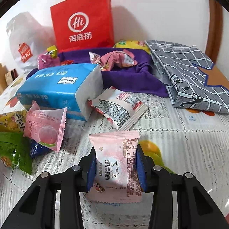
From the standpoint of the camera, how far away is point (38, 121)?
0.351 ft

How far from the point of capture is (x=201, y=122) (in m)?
0.14

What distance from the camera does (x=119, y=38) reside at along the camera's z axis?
40.0 centimetres

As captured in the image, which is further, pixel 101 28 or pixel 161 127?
pixel 101 28

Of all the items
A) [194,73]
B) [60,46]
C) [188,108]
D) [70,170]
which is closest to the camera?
[70,170]

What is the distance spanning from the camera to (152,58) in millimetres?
303

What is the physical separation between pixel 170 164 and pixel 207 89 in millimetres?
206

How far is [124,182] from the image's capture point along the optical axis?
9.1 centimetres

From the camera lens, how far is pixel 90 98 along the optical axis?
0.510ft

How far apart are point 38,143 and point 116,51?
254 millimetres

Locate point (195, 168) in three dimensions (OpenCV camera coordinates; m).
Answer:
(0.102, 0.067, 0.095)

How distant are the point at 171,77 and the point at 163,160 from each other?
5.57 inches

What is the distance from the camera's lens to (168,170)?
100mm

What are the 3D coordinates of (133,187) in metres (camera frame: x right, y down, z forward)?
(0.019, 0.073, 0.089)

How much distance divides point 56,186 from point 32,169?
0.08 m

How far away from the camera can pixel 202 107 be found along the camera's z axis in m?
0.15

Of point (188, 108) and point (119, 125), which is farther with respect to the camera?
point (188, 108)
